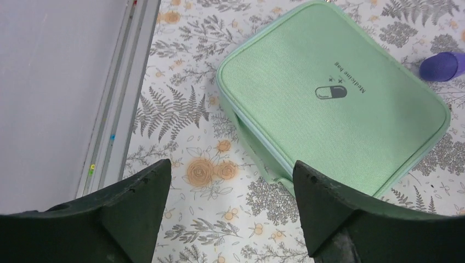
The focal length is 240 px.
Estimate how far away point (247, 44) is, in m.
0.32
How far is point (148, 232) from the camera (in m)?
0.11
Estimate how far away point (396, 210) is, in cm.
7.3
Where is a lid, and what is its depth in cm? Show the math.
Position in the image: (347, 115)
Edge pixels: (262, 30), (403, 174)
Size in pixels = √((403 - 262)² + (174 - 30)²) = 202 px
Physical size ≈ 25.3 cm
Depth = focal length · physical size / size in pixels = 240 · 25.3 / 202 = 30.1 cm
